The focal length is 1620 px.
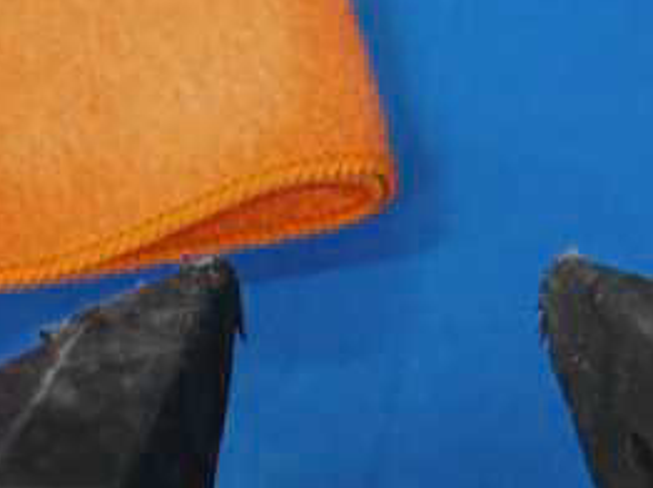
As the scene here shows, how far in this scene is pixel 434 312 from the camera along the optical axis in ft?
1.17

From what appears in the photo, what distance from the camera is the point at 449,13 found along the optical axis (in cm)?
40.3

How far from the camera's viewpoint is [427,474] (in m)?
0.33

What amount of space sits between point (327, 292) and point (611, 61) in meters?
0.10

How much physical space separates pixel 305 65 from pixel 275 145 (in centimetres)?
2.5

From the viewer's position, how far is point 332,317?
13.94 inches

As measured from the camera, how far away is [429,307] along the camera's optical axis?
35.6 cm

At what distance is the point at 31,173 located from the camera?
35.5 cm

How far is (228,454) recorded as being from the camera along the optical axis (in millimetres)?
334

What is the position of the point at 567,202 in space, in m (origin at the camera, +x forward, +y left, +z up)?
(0.372, -0.055, 0.009)

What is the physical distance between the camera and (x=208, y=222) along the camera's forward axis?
1.166ft

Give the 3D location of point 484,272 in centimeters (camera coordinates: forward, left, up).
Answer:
(36.1, -3.5, -0.6)

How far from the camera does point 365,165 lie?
35.4cm

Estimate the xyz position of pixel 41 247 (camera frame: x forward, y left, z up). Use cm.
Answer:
(34.7, 6.1, -0.1)

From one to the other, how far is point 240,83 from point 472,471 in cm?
10.2
